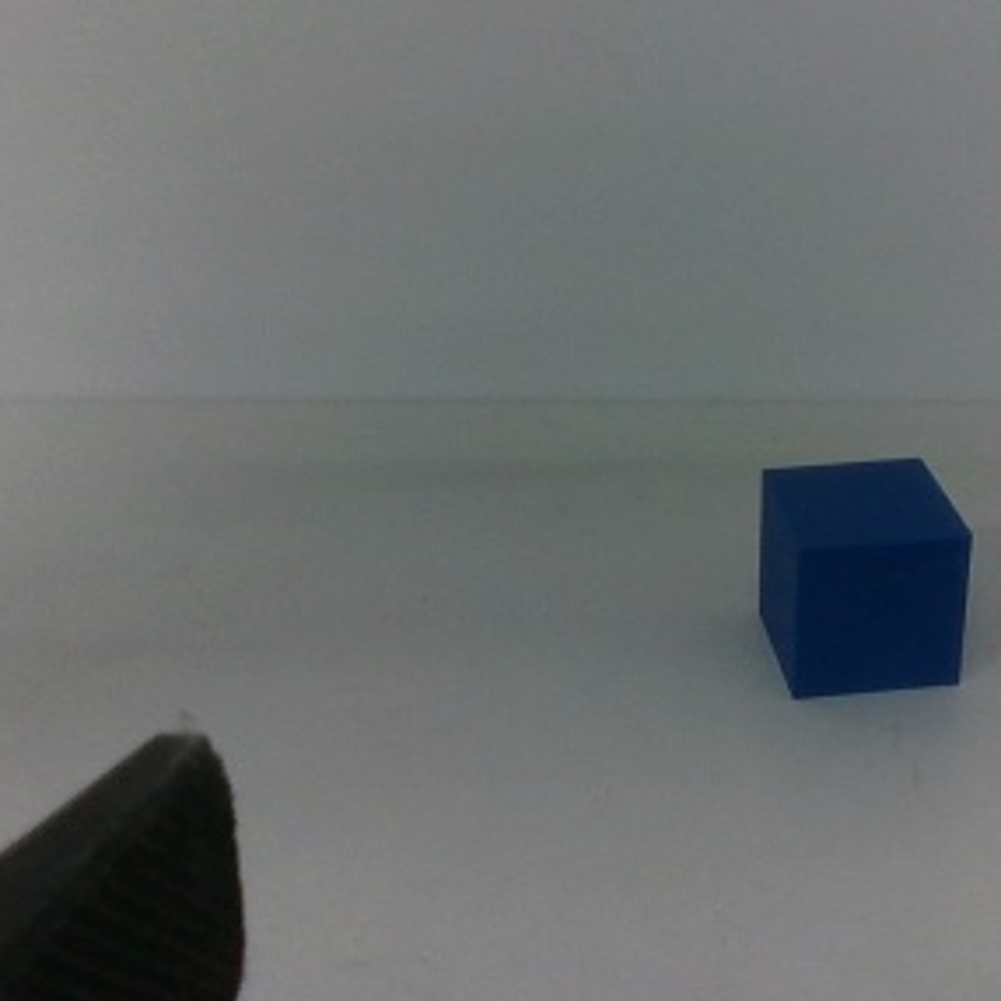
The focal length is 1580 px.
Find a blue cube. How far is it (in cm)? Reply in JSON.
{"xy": [866, 537], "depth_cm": 43.9}
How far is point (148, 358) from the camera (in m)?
0.652
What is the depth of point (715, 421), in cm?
64.2
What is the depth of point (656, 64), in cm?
59.2
